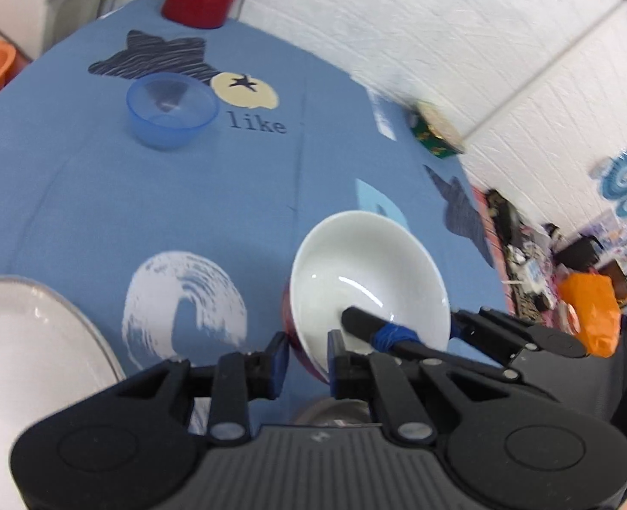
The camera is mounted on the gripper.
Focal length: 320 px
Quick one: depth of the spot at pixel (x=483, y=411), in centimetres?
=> ~6.0 cm
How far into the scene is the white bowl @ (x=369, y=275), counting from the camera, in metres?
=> ~0.211 m
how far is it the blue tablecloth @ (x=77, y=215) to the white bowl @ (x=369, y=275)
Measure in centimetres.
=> ~24.8 cm
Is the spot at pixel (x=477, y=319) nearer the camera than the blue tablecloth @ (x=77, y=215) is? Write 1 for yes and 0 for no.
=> 1
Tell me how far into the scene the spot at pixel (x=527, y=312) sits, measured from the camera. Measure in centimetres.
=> ~77.1 cm
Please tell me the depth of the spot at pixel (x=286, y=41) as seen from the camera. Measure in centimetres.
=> ~59.7 cm
